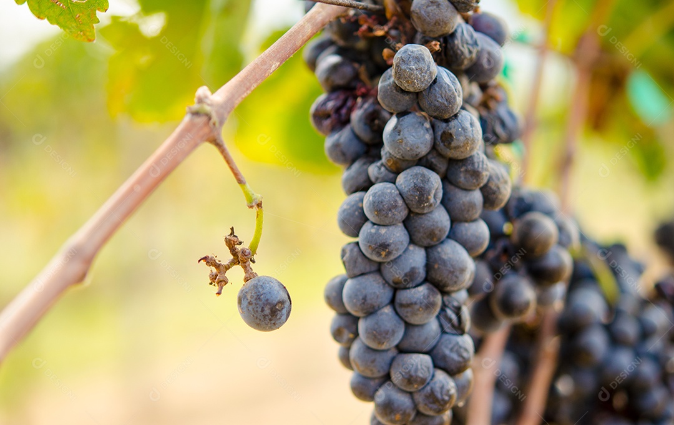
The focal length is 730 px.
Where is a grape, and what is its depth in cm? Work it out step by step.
Pixel: (264, 303)
Opposite edges: (250, 279), (279, 327)
Apparent span = sqrt((279 - 250)^2 + (327 - 279)^2) = 56 px
Physical span: about 1.3 cm
Depth = focal length * physical span / apparent span = 730 * 1.3 / 56 = 16.9 cm
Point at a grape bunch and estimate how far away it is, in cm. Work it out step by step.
Pixel: (522, 259)
Opposite edges: (490, 332), (552, 193)
Apparent span = sqrt((552 - 490)^2 + (332 - 193)^2) = 152 px
Physical span: about 5.1 cm
Depth = focal length * physical span / apparent span = 730 * 5.1 / 152 = 24.5 cm
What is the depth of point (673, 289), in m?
0.32
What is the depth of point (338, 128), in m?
0.22
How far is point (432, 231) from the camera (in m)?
0.19
